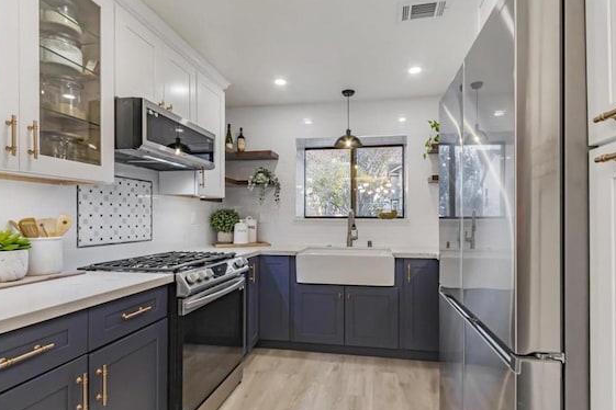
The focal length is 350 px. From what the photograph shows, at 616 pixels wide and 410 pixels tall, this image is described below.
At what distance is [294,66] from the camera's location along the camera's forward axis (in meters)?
2.91

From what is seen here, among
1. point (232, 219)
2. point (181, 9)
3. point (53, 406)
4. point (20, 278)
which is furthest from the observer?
point (232, 219)

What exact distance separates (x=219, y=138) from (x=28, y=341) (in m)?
2.30

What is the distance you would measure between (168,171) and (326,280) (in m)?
1.58

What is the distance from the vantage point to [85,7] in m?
1.81

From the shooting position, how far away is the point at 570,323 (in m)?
0.90

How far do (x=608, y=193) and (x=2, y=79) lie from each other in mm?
2052

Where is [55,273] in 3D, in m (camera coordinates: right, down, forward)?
(-1.23, 0.34, 1.75)

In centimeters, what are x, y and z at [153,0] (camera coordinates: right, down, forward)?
(-90, -120, 211)

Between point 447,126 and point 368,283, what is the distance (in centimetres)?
166

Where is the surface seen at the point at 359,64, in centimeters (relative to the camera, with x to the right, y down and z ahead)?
(42, -114, 283)

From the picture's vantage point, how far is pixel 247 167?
13.0 feet

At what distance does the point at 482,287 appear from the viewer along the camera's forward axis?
119 centimetres

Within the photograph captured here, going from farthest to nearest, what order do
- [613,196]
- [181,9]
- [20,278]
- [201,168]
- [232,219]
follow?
[232,219]
[201,168]
[181,9]
[20,278]
[613,196]

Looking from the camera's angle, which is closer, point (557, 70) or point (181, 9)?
point (557, 70)

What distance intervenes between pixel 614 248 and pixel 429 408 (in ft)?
5.97

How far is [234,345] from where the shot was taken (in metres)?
2.43

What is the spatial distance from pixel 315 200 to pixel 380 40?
6.22ft

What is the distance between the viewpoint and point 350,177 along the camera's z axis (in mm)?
3875

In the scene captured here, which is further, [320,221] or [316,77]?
[320,221]

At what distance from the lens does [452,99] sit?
158cm

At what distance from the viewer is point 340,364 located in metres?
2.86

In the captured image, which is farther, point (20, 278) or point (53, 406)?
point (20, 278)
